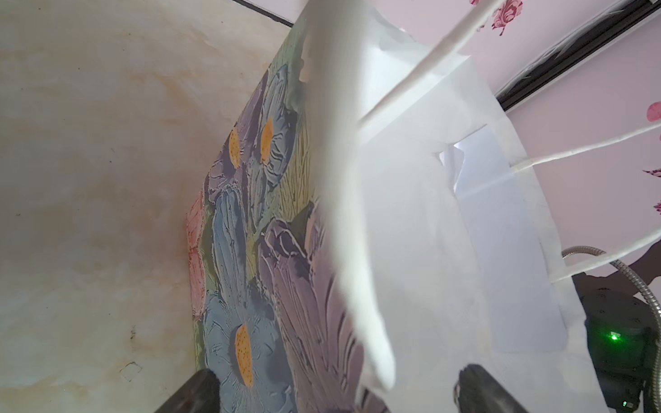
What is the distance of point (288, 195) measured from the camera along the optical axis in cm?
11.1

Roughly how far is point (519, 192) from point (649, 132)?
0.73 metres

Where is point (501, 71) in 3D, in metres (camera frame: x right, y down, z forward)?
(0.457, -0.336, 0.804)

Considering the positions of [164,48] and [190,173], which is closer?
[190,173]

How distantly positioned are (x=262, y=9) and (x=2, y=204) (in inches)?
17.89

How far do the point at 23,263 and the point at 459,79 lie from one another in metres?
0.35

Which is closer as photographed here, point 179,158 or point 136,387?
point 136,387

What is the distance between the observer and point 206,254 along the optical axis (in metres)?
0.25

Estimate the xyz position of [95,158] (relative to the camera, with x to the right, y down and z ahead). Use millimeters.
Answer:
(-227, -43, 299)

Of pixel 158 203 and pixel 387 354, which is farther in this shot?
pixel 158 203

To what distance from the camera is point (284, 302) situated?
0.11 metres

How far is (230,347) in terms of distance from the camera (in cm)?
21.5

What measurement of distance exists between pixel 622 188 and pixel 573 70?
0.977 ft

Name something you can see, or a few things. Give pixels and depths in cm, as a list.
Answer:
- printed wall (256, 261): 14.5 cm

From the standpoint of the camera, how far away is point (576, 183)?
725 mm

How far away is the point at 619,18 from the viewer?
0.67 m

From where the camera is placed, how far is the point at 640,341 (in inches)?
11.59

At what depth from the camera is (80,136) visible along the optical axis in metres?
0.30
